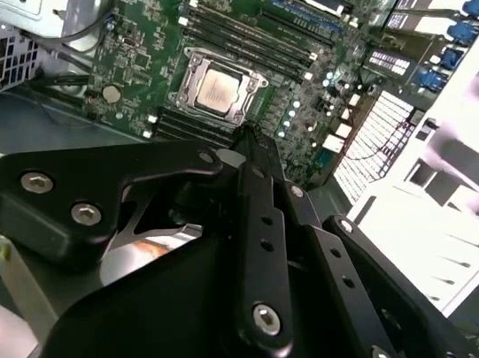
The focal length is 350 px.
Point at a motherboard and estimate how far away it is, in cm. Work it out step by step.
Position in the image: (217, 45)
Endpoints: (119, 5), (360, 76)
Size in the image = √((360 − 119)² + (76 − 5)²) = 251 px
Actual size ≈ 28.3 cm
Distance from the camera = focal length × actual size ÷ size in the image = 350 × 28.3 ÷ 251 = 39.5 cm
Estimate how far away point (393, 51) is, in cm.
34.3
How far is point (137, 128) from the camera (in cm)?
43.4
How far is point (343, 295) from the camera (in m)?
0.08
